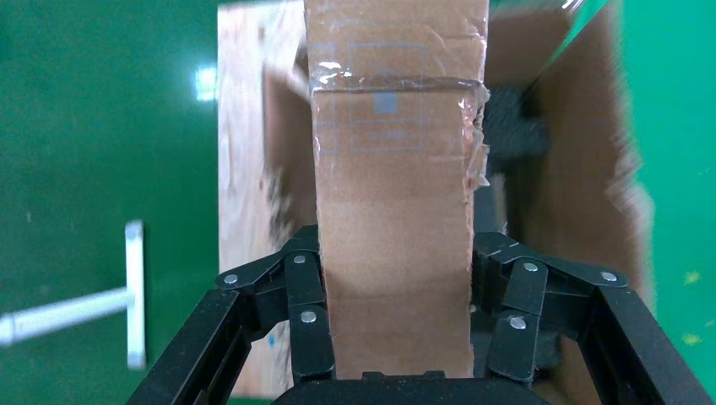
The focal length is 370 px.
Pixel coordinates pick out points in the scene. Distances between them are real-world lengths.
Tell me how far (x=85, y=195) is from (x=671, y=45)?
0.857m

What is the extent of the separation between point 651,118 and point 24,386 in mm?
1028

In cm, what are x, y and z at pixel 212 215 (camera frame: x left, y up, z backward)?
(21.8, -1.3, -54.5)

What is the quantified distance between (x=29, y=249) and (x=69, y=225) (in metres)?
0.092

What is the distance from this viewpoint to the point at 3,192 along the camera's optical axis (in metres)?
0.611

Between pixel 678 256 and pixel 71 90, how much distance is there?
2.970 ft

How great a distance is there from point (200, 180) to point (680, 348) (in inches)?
26.94

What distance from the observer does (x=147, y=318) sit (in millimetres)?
572

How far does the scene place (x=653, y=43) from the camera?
1.505ft

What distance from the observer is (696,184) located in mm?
459

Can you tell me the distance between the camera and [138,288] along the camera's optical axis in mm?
558

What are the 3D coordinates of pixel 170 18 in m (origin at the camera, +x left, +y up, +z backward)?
(0.281, 0.280, -0.542)

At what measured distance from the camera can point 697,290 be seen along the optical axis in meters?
0.459

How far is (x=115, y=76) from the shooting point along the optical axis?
22.15 inches

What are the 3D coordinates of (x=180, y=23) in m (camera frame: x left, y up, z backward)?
(0.264, 0.273, -0.539)

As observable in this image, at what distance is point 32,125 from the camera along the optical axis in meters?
0.595

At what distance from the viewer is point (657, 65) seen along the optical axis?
0.460m

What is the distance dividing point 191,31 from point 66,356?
1.818ft
